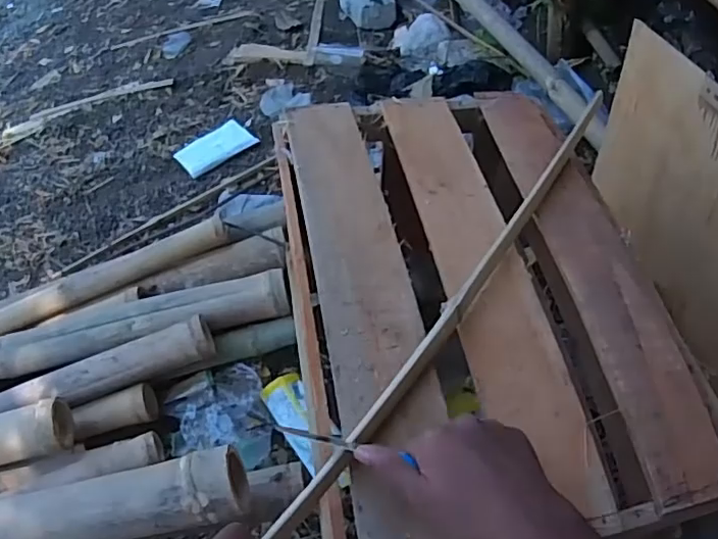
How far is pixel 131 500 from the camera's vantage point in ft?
1.93

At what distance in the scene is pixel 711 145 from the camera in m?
0.76

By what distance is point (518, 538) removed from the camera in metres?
0.35

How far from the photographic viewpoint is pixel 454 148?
73.7 cm

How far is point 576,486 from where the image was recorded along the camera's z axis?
457 mm

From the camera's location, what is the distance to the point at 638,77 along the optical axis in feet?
2.94

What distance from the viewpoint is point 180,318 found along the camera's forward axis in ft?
3.15

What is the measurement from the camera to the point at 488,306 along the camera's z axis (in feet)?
1.89

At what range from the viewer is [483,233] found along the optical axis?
64.1cm
